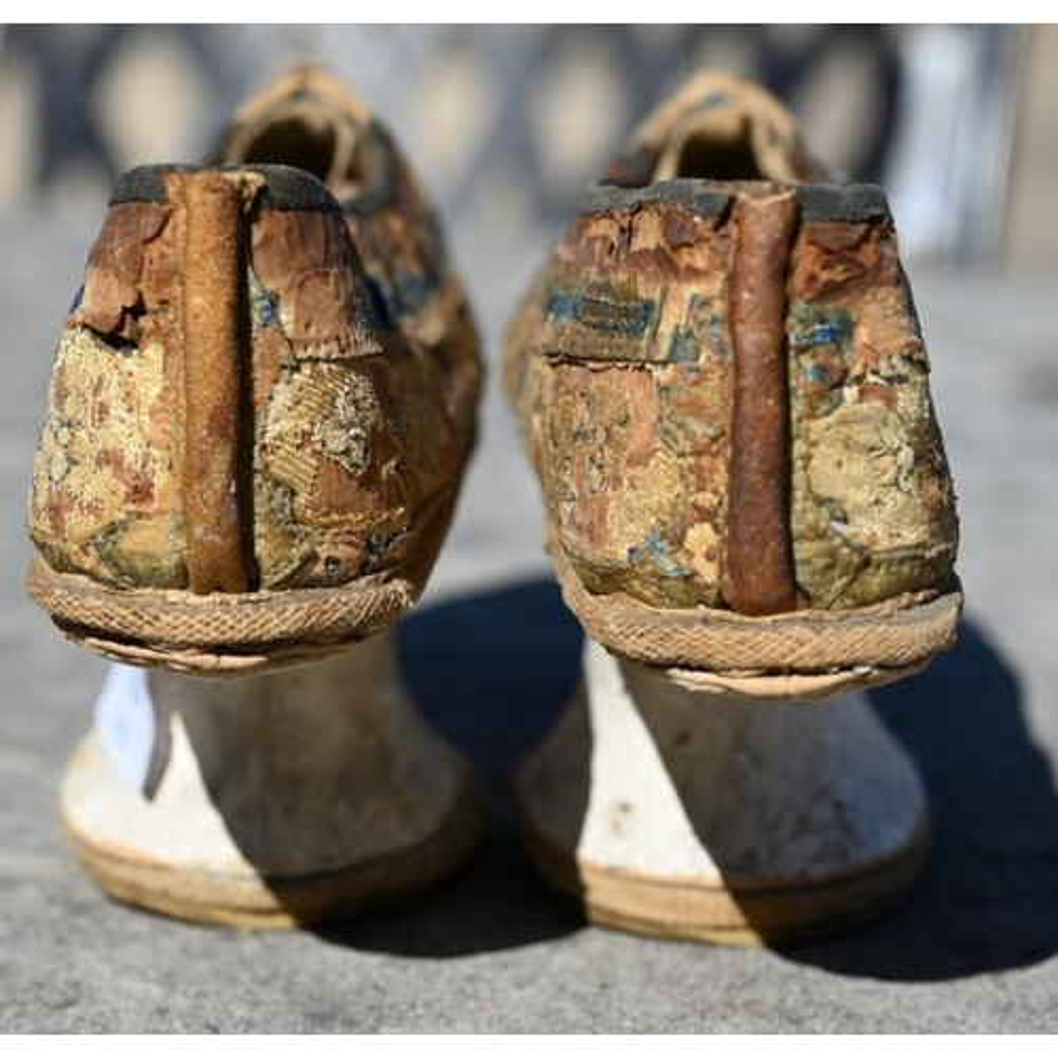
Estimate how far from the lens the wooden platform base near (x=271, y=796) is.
Approx. 499 millimeters.
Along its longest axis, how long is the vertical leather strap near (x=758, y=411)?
Approx. 64 millimeters.
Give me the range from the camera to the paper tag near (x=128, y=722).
Approx. 515 millimeters.
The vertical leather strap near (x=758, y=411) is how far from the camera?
Approx. 413 millimeters.
